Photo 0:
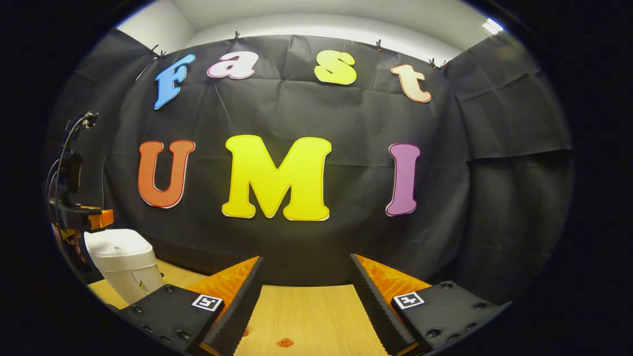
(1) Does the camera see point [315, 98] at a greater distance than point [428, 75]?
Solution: no
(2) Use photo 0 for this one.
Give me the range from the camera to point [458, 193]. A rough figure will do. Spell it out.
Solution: twenty-seven inches
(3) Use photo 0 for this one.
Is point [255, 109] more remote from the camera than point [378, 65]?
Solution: no
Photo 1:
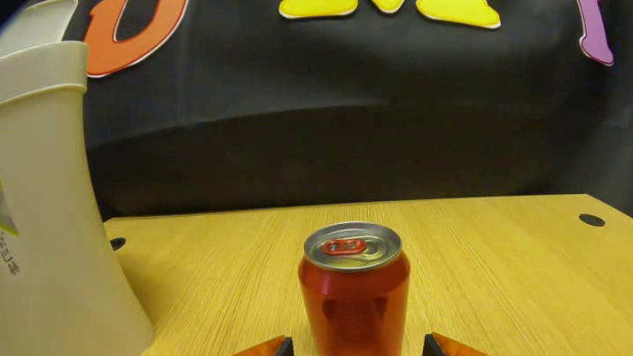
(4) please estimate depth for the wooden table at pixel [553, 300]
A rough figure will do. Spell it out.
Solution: seven inches
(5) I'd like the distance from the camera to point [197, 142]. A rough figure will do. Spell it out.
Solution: seventeen inches
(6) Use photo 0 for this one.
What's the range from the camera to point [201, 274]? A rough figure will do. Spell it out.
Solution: twenty-one inches
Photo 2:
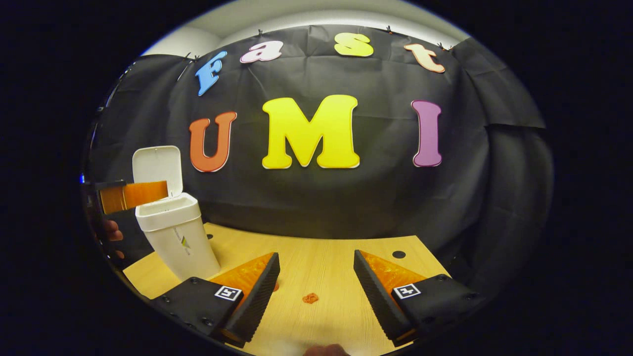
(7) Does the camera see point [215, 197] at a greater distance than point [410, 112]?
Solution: yes
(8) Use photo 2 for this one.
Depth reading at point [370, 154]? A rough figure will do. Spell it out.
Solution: twenty-one inches
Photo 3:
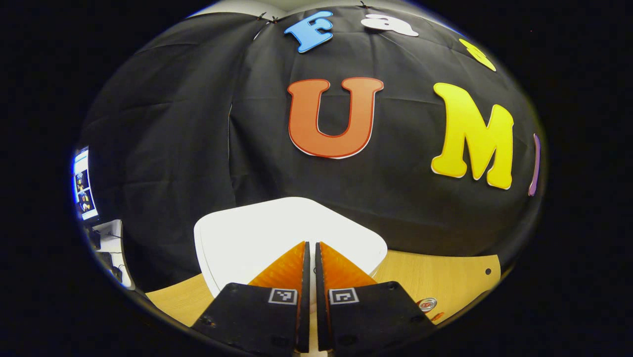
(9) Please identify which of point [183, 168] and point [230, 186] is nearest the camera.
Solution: point [183, 168]
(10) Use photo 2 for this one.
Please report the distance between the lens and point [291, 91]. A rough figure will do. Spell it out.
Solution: twenty-one inches
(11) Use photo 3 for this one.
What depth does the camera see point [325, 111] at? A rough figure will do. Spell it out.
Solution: seventeen inches
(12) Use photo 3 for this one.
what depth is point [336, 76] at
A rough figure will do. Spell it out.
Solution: sixteen inches
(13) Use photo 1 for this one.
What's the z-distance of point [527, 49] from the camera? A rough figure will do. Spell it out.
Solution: thirteen inches
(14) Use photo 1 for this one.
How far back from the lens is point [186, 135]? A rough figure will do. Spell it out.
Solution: seventeen inches
